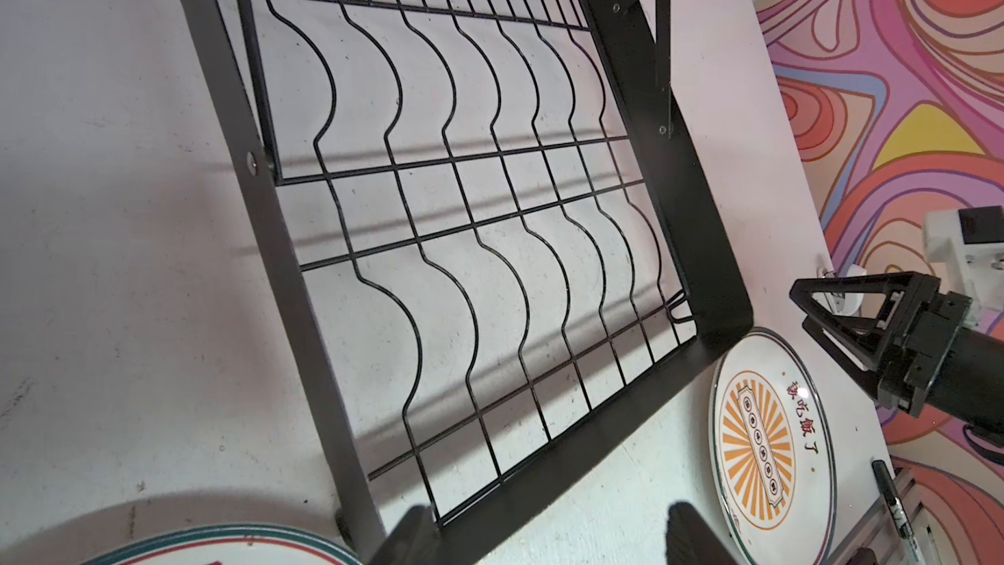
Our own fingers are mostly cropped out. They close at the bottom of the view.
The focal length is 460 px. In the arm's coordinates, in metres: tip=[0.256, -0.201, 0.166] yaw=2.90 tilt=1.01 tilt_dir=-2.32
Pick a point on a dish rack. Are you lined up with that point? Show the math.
Dish rack: pixel (499, 256)
Spot straight below the gripper: (357, 500)
Gap right in the picture ~ 0.064 m
Gap up in the picture ~ 0.117 m
Picture right, in the arm's axes = (cos(yaw), sin(yaw)) = (cos(2.90), sin(2.90)) = (-0.971, 0.239)
Picture up, in the arm's axes = (-sin(yaw), cos(yaw)) = (-0.239, -0.971)
Move = gap right * picture right + gap up * picture up = 0.064 * (-0.971, 0.239) + 0.117 * (-0.239, -0.971) = (-0.090, -0.098) m
Target = tip + move = (0.256, -0.201) + (-0.090, -0.098) = (0.166, -0.299) m
Length of the move = sqrt((-0.090)**2 + (-0.098)**2) = 0.133 m
Lined up (within 0.02 m)? 0.133 >= 0.02, so no
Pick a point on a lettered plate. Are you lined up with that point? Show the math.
Lettered plate: pixel (773, 459)
Spot straight below the gripper: (357, 500)
Gap right in the picture ~ 0.375 m
Gap up in the picture ~ 0.014 m
Picture right, in the arm's axes = (cos(yaw), sin(yaw)) = (cos(2.90), sin(2.90)) = (-0.971, 0.239)
Picture up, in the arm's axes = (-sin(yaw), cos(yaw)) = (-0.239, -0.971)
Move = gap right * picture right + gap up * picture up = 0.375 * (-0.971, 0.239) + 0.014 * (-0.239, -0.971) = (-0.367, 0.076) m
Target = tip + move = (0.256, -0.201) + (-0.367, 0.076) = (-0.111, -0.125) m
Length of the move = sqrt((-0.367)**2 + 0.076**2) = 0.375 m
Lined up (within 0.02 m)? 0.375 >= 0.02, so no
